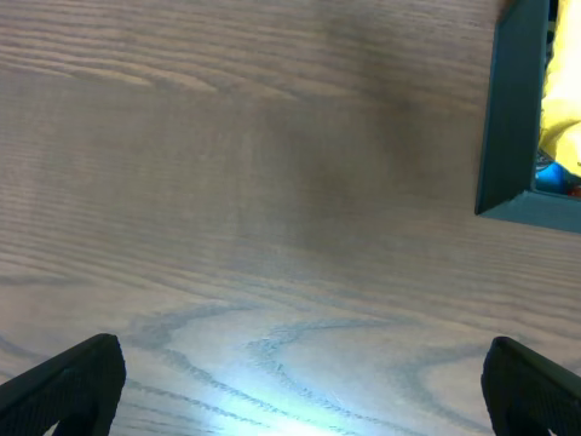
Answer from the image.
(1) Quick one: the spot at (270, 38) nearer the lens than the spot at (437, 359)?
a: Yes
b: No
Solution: b
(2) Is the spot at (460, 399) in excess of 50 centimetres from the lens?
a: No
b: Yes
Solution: a
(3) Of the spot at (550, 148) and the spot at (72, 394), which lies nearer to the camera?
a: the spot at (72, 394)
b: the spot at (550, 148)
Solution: a
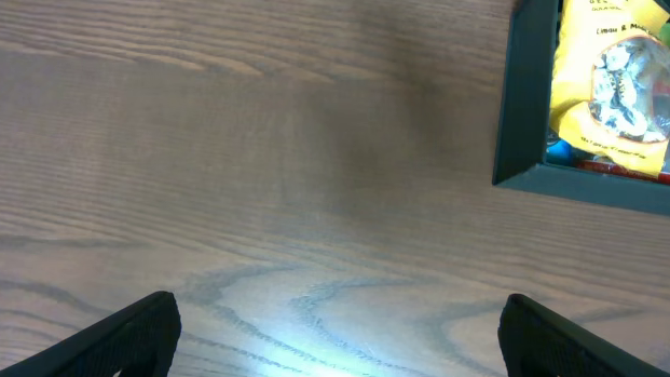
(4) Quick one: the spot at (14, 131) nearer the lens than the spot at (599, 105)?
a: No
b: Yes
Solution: a
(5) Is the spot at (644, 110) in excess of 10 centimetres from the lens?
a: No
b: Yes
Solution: b
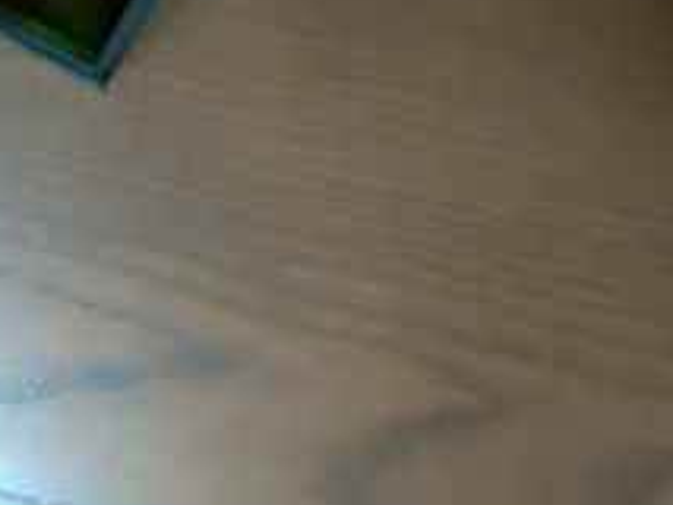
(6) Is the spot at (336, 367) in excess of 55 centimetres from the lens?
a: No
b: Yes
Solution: a
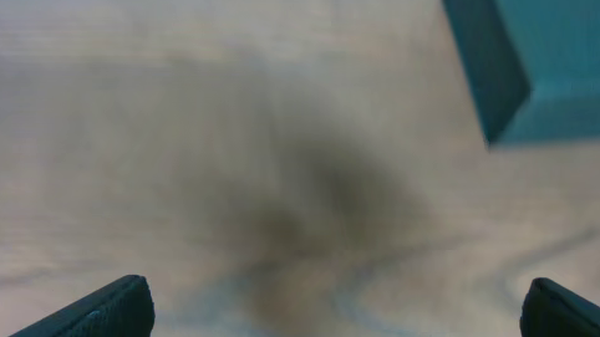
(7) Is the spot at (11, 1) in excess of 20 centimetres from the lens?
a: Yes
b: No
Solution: a
